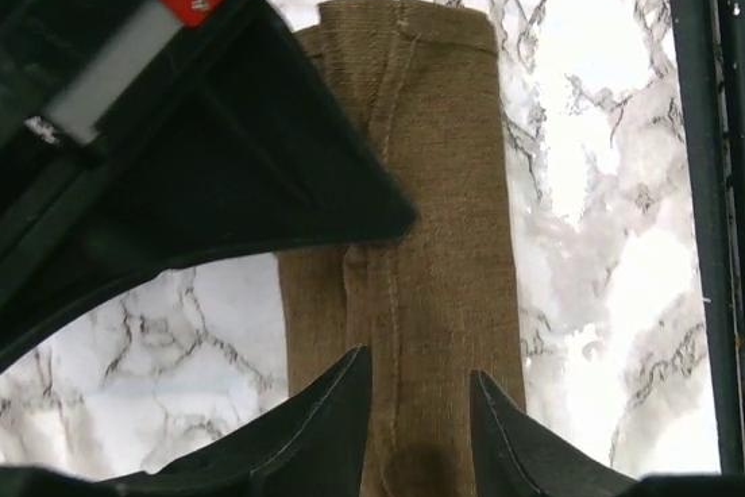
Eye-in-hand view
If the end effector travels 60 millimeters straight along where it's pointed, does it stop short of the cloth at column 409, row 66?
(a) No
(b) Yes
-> b
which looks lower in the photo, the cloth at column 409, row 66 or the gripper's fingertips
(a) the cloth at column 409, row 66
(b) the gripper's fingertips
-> b
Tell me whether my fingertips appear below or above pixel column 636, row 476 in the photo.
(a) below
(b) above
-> b
